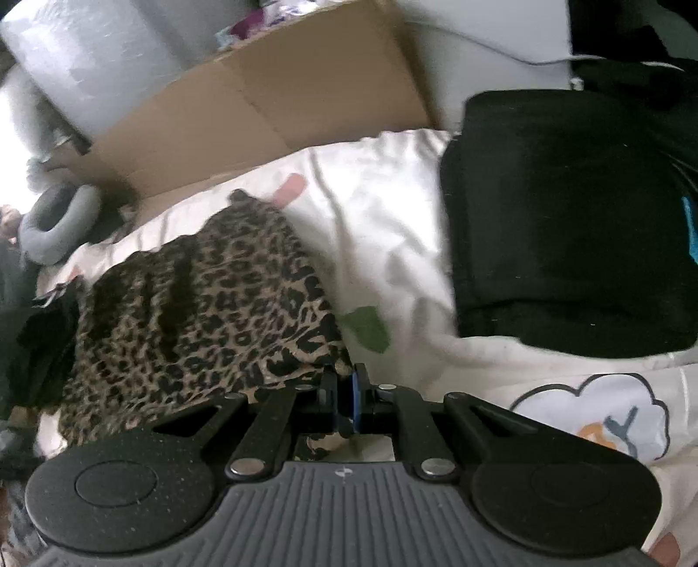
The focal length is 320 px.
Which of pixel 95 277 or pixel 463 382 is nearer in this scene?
pixel 463 382

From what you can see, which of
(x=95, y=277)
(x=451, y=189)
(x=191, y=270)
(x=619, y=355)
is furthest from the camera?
(x=95, y=277)

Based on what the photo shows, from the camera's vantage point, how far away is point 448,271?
267mm

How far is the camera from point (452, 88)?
322mm

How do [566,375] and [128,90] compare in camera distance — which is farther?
[128,90]

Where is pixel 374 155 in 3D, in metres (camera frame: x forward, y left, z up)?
(0.354, -0.029, 0.168)

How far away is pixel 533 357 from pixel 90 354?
55.1cm

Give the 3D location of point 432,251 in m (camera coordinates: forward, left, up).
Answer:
(0.280, -0.072, 0.041)

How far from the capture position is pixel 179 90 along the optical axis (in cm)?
37.7

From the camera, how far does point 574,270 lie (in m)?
0.198

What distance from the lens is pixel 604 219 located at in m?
0.198

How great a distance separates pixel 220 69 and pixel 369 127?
8.71 inches

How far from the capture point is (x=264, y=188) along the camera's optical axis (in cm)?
43.6

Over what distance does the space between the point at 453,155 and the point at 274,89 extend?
0.816ft

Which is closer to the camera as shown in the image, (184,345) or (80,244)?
(184,345)

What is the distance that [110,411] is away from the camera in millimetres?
338

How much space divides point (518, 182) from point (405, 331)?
6.36 inches

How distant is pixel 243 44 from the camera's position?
0.931 ft

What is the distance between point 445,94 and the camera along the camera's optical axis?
33.1cm

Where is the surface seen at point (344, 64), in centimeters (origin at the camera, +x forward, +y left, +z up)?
(29.9, 0.7, 26.6)

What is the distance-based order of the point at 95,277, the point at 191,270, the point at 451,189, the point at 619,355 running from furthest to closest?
the point at 95,277 → the point at 191,270 → the point at 451,189 → the point at 619,355

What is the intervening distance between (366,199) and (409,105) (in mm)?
141

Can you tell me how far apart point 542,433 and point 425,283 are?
0.213m
